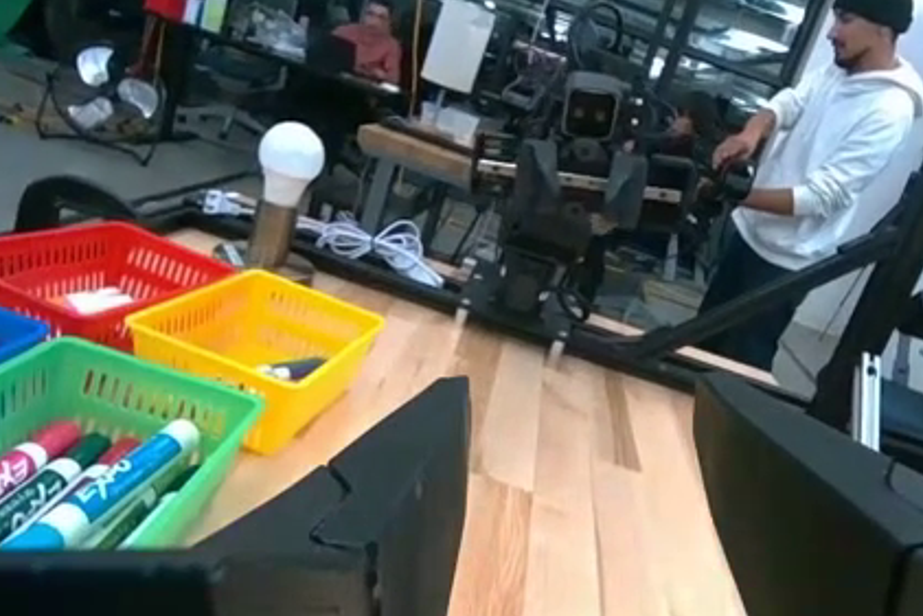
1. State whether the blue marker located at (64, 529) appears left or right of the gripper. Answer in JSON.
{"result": "left"}
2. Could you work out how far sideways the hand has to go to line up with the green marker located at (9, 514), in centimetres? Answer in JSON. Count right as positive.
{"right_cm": -22.8}
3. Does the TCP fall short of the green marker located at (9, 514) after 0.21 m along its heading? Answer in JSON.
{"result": false}
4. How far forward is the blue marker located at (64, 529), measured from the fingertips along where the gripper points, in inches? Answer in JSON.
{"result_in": 5.5}
